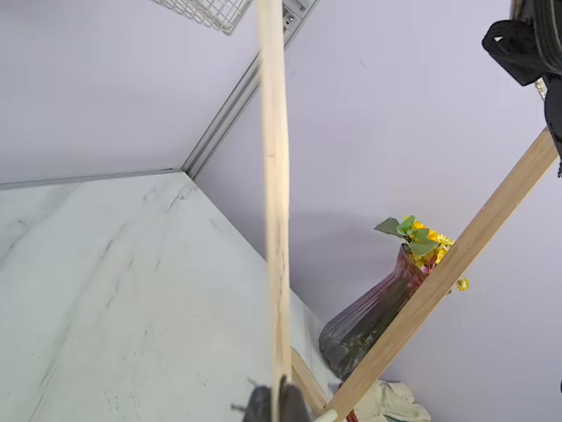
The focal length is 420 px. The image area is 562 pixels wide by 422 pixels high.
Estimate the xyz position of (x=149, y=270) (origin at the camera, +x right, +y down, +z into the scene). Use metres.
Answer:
(-0.179, 0.073, 0.582)

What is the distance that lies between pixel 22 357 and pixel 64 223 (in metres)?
0.187

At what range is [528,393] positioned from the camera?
75.8cm

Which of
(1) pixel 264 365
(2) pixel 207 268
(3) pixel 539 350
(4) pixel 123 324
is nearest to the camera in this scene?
(4) pixel 123 324

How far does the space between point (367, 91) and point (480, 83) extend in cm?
19.4

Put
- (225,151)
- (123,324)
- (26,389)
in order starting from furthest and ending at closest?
(225,151) > (123,324) > (26,389)

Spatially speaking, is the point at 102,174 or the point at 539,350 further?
the point at 539,350

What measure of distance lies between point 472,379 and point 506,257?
0.219 meters

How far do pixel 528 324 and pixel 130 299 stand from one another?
0.654 m

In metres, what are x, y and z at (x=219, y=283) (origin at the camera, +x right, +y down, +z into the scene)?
(-0.096, 0.103, 0.667)

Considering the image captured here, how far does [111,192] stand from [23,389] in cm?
32.4

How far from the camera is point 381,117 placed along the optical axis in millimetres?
770

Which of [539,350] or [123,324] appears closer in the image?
[123,324]

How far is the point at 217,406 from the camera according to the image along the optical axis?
0.493 meters

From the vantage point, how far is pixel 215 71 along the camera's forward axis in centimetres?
72.9

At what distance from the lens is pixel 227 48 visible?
0.703 metres

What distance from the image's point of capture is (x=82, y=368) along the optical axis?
41.7 cm

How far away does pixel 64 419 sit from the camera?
37.5 centimetres

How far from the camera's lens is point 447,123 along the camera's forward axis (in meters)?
0.735

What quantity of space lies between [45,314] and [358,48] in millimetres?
636

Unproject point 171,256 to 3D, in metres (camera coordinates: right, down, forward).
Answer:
(-0.163, 0.061, 0.631)

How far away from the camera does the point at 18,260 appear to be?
1.482 ft

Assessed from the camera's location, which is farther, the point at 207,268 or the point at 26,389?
the point at 207,268
